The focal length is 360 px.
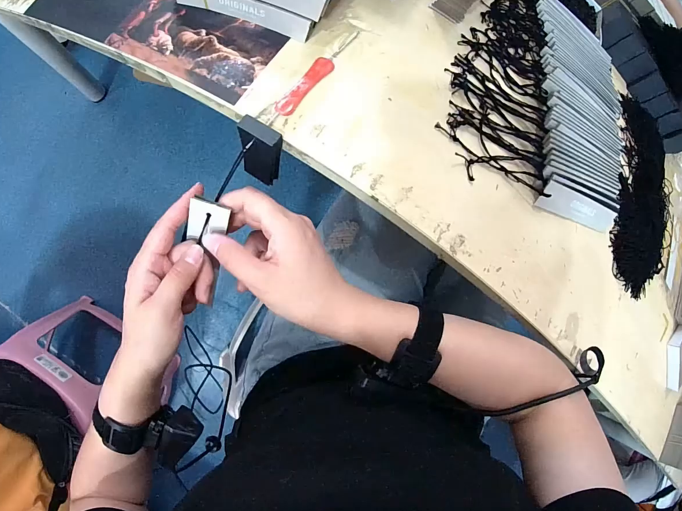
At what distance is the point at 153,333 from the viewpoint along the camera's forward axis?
8.52 inches

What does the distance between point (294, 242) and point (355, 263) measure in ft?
0.60

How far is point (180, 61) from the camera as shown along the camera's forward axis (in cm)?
23.6

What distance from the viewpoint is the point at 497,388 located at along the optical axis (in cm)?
24.2

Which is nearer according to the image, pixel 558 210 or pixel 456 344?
pixel 456 344

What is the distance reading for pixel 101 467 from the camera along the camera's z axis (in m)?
0.23

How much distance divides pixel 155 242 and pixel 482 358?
0.26 metres

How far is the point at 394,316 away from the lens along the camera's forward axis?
258mm

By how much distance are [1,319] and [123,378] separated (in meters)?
1.11

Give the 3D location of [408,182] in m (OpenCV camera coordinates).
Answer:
(0.055, -0.058, 0.277)

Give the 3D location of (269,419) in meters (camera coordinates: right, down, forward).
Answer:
(-0.077, 0.184, 0.363)

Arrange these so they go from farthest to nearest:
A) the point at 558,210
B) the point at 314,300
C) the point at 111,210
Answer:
the point at 111,210 → the point at 558,210 → the point at 314,300

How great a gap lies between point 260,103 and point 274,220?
9.6 cm

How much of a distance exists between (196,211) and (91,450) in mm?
251

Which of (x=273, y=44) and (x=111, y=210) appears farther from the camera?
(x=111, y=210)

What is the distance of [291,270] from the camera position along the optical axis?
240mm

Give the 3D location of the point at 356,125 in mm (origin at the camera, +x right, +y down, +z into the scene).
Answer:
(14, -103, 268)

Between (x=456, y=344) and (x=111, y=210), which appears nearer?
(x=456, y=344)

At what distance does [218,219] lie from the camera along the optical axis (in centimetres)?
25.1

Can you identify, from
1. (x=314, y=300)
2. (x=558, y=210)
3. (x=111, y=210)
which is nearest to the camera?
(x=314, y=300)

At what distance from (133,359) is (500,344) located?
27.5cm

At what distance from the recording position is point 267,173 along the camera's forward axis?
0.35 m

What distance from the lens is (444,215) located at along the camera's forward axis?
28.4cm
